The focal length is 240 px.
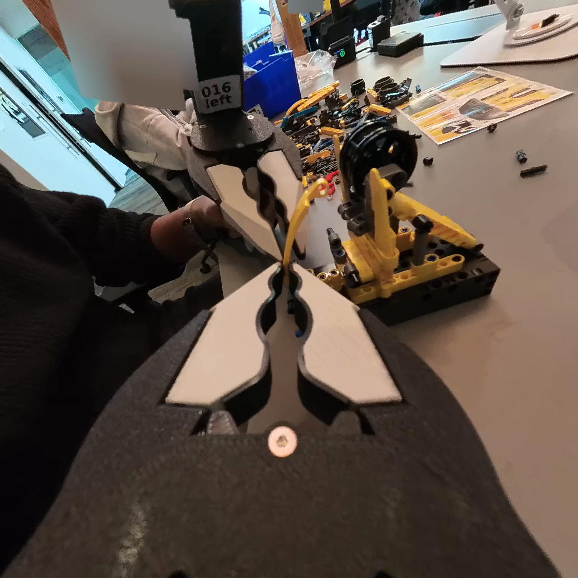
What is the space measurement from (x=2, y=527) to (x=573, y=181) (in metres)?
0.508

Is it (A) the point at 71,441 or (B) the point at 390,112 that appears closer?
(A) the point at 71,441

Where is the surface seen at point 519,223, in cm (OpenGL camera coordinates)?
(17.5, 5.0, -18.4)

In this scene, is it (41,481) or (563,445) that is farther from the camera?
(41,481)

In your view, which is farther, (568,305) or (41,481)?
(41,481)

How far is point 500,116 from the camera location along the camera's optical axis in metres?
0.275

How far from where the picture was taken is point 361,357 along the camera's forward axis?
0.252 feet

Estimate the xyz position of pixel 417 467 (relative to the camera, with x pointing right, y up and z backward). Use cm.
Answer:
(2.6, -3.6, -4.9)

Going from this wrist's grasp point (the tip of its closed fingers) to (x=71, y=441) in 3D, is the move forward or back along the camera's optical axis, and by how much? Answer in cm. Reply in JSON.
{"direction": "forward", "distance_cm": 8.6}

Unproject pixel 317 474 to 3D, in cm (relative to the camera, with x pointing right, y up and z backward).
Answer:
(0.6, -3.6, -4.7)

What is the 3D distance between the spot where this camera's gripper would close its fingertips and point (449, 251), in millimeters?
103

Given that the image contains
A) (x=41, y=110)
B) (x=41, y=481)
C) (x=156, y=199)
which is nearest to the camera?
(x=41, y=481)

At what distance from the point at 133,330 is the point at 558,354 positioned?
1.454 feet

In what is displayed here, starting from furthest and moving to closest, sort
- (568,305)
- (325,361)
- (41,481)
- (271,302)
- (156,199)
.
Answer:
(156,199) > (41,481) > (568,305) > (271,302) > (325,361)

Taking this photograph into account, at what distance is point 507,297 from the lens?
0.155m

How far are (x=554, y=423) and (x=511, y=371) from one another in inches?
1.00

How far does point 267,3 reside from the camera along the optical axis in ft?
13.477

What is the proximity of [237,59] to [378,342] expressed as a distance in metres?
0.227

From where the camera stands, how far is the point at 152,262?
0.410 m

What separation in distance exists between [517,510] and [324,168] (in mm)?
373

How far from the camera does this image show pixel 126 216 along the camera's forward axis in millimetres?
393

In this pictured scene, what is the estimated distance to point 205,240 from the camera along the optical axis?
1.121ft

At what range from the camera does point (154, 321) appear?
42.2cm

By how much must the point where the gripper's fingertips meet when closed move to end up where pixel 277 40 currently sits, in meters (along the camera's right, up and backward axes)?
(-0.055, 1.207, -1.039)

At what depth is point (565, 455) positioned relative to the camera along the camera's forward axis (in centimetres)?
10.6

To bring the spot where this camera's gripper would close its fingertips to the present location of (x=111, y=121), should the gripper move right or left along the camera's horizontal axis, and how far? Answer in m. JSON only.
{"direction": "left", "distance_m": 0.685}

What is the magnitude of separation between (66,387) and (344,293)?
288 mm
